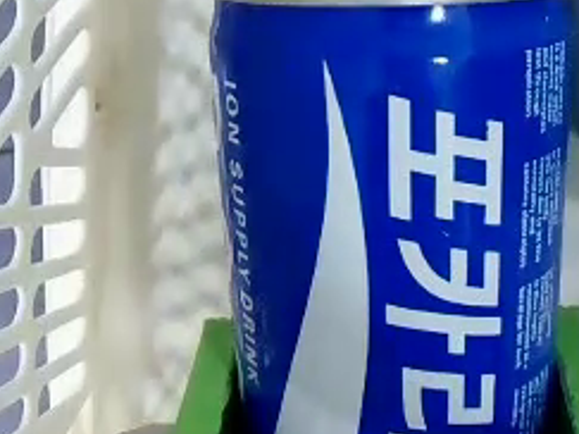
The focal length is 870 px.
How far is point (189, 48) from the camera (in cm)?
17.2
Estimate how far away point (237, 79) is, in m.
0.109
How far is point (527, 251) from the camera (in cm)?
11.2
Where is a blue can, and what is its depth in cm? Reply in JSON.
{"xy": [394, 304], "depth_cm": 10.8}
